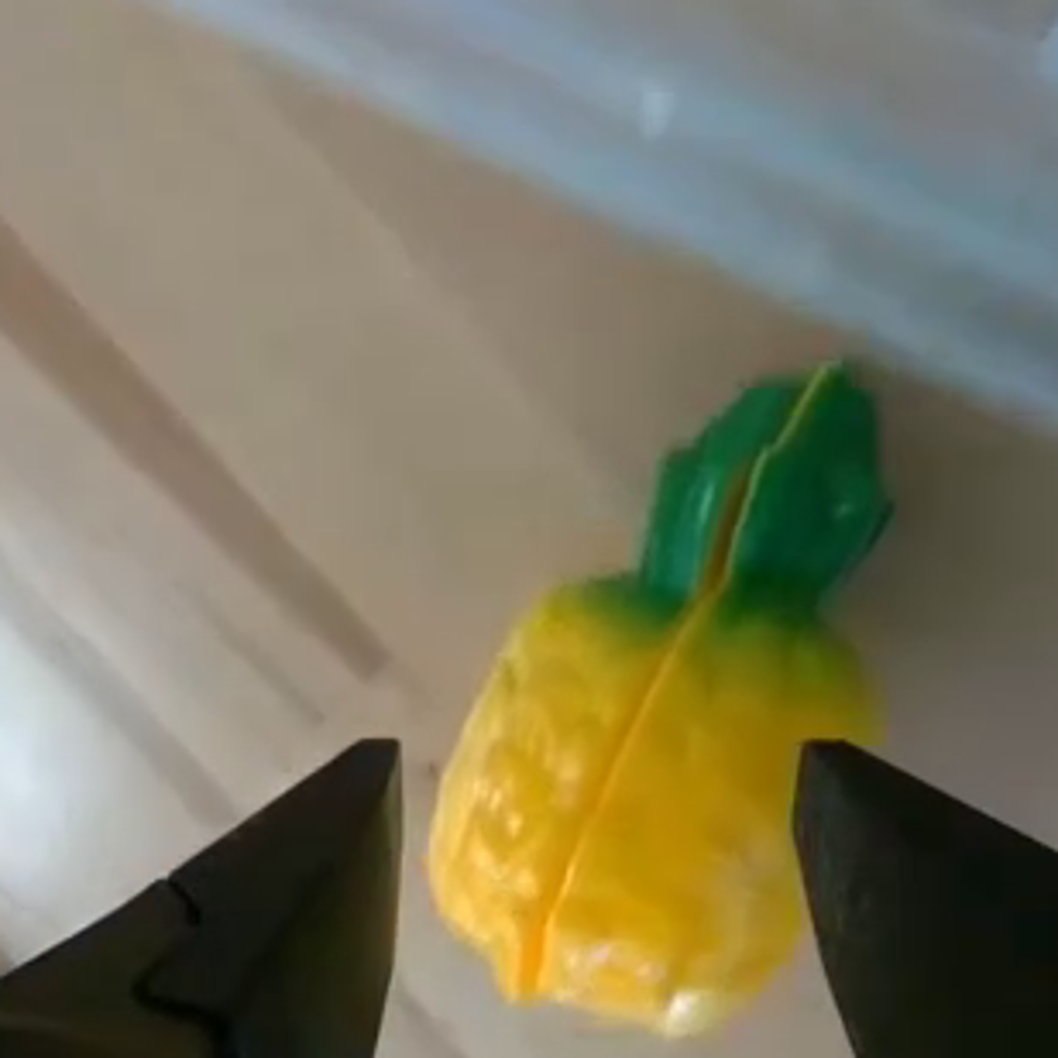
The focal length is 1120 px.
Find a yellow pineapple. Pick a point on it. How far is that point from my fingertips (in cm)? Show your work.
Where the fingertips would meet: at (623, 800), depth ≈ 11.0 cm
Yellow pineapple: at (657, 774), depth ≈ 11.4 cm
Forward = object depth − fingertip depth = 11.4 − 11.0 = 0.4 cm
Right of the fingertips ≈ 0.4 cm
Down from the fingertips ≈ -0.2 cm
Straight-line distance = √(forward² + right² + down²) = √(0.4² + 0.4² + (-0.2)²) = 0.6 cm
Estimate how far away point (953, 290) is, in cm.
12.8
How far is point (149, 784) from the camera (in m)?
0.196
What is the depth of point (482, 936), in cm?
12.6
